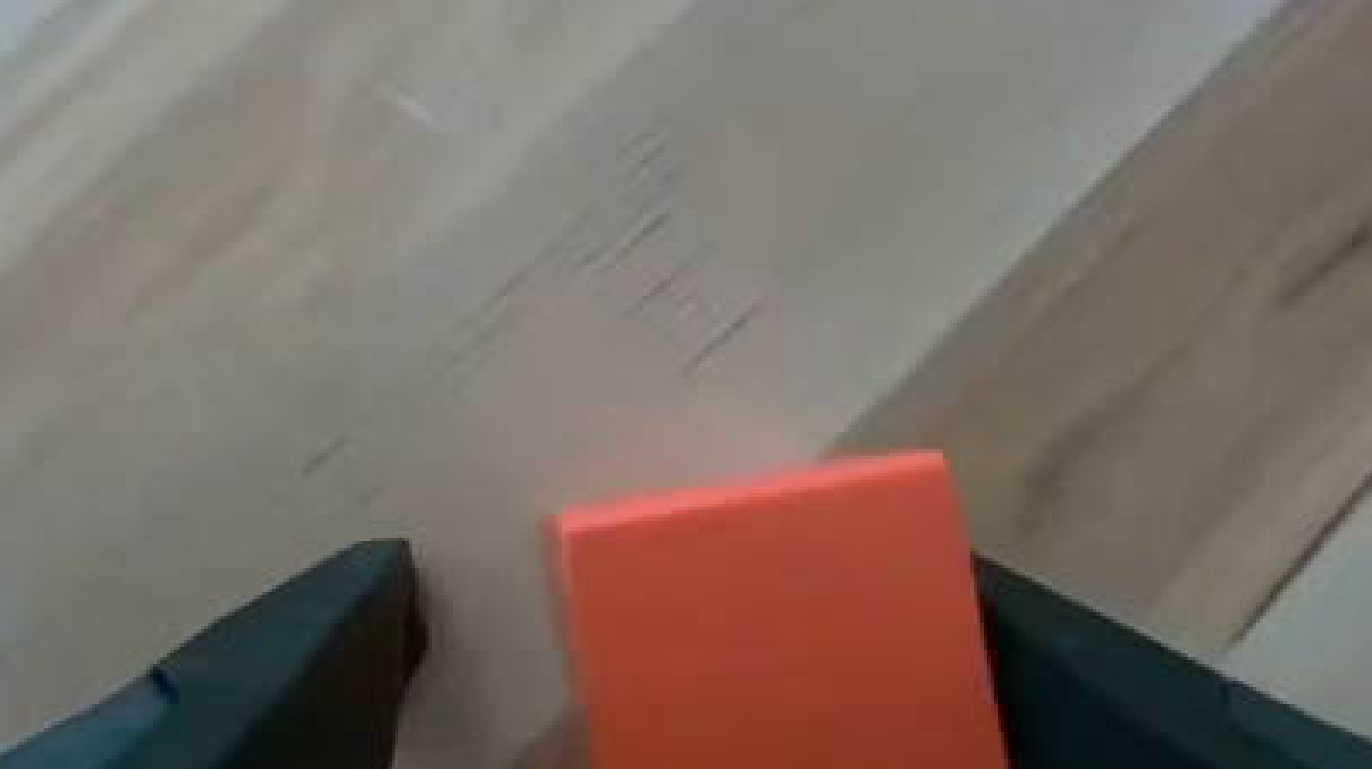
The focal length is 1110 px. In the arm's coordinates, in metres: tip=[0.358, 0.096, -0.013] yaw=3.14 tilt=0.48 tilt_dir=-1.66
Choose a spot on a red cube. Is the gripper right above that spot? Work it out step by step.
Red cube: pixel (777, 668)
Where the gripper would land: (671, 594)
Offset right in the image ≈ 0.004 m
Offset up in the image ≈ -0.004 m
Image right, in the arm's axes = (cos(yaw), sin(yaw)) = (cos(3.14), sin(3.14)) = (-1.000, 0.002)
Image up, in the arm's axes = (-sin(yaw), cos(yaw)) = (-0.002, -1.000)
Move = offset right × image right + offset up × image up = 0.004 × (-1.000, 0.002) + (-0.004) × (-0.002, -1.000) = (-0.004, 0.004) m
Goal = tip + move = (0.358, 0.096) + (-0.004, 0.004) = (0.354, 0.100) m
Length of the move = √((-0.004)² + 0.004²) = 0.006 m
Lined up (within 0.02 m)? 0.006 < 0.02, so yes
